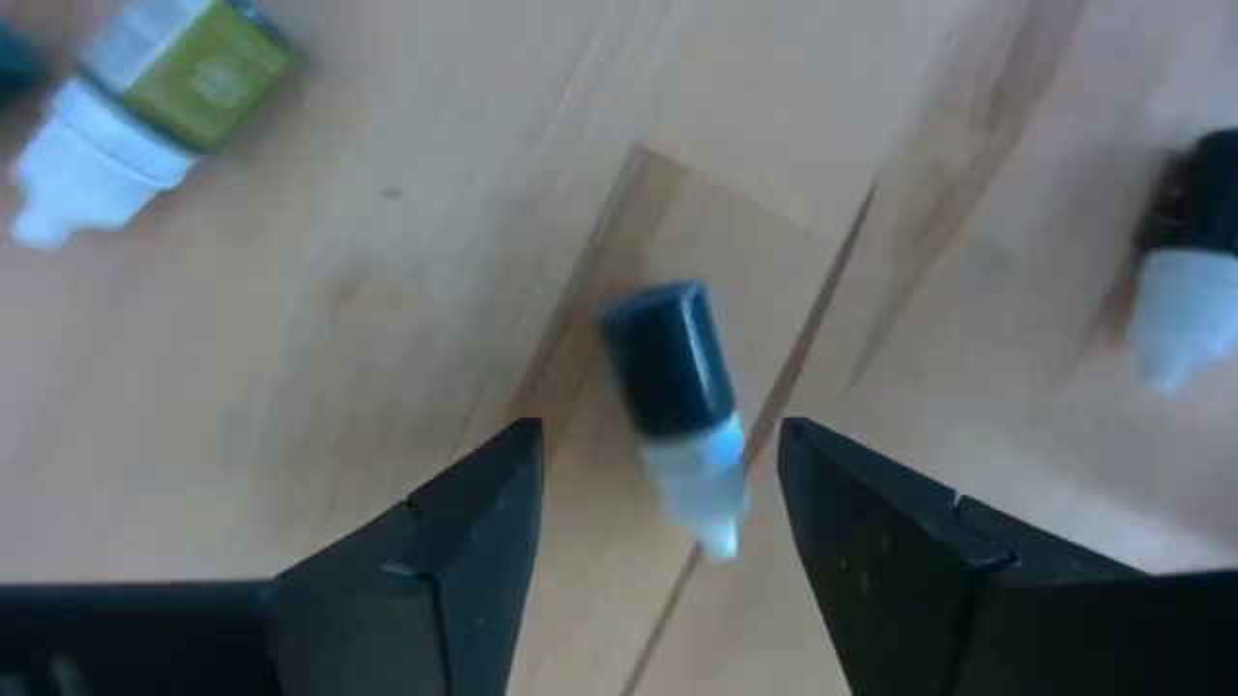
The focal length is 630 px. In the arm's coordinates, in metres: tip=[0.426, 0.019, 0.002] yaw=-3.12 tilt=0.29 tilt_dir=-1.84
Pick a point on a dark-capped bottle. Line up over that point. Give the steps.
Dark-capped bottle: pixel (677, 410)
Where the gripper would land: (678, 454)
Error right in the picture ≈ -0.002 m
Error up in the picture ≈ 0.009 m
Picture right, in the arm's axes = (cos(yaw), sin(yaw)) = (cos(-3.12), sin(-3.12)) = (-1.000, -0.022)
Picture up, in the arm's axes = (-sin(yaw), cos(yaw)) = (0.022, -1.000)
Move = error right * picture right + error up * picture up = -0.002 * (-1.000, -0.022) + 0.009 * (0.022, -1.000) = (0.002, -0.009) m
Target = tip + move = (0.426, 0.019) + (0.002, -0.009) = (0.428, 0.010) m
Length of the move = sqrt(0.002^2 + (-0.009)^2) = 0.009 m
Lined up before moving (within 0.02 m)? 0.009 < 0.02, so yes
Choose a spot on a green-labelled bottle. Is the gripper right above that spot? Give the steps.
Green-labelled bottle: pixel (153, 84)
Where the gripper would land: (678, 454)
Error right in the picture ≈ -0.076 m
Error up in the picture ≈ 0.056 m
Picture right, in the arm's axes = (cos(yaw), sin(yaw)) = (cos(-3.12), sin(-3.12)) = (-1.000, -0.022)
Picture up, in the arm's axes = (-sin(yaw), cos(yaw)) = (0.022, -1.000)
Move = error right * picture right + error up * picture up = -0.076 * (-1.000, -0.022) + 0.056 * (0.022, -1.000) = (0.077, -0.054) m
Target = tip + move = (0.426, 0.019) + (0.077, -0.054) = (0.503, -0.035) m
Length of the move = sqrt(0.077^2 + (-0.054)^2) = 0.094 m
Lined up (within 0.02 m)? 0.094 >= 0.02, so no
